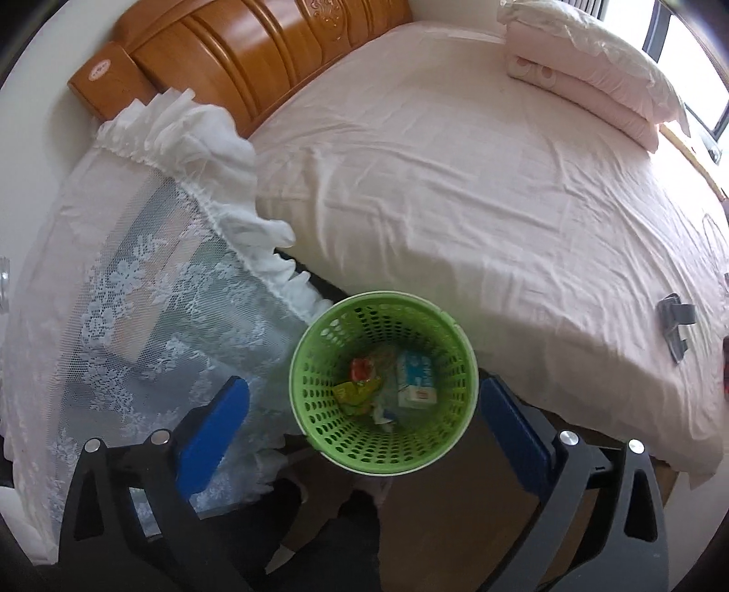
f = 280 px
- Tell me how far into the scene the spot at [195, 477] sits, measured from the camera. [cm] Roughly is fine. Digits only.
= 6
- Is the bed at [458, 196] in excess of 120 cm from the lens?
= No
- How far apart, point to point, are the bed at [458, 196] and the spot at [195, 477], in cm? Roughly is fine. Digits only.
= 54
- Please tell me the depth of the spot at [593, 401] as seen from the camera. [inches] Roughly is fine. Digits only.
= 16
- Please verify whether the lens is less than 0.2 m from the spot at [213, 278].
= No
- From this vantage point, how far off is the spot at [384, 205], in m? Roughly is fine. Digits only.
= 0.50
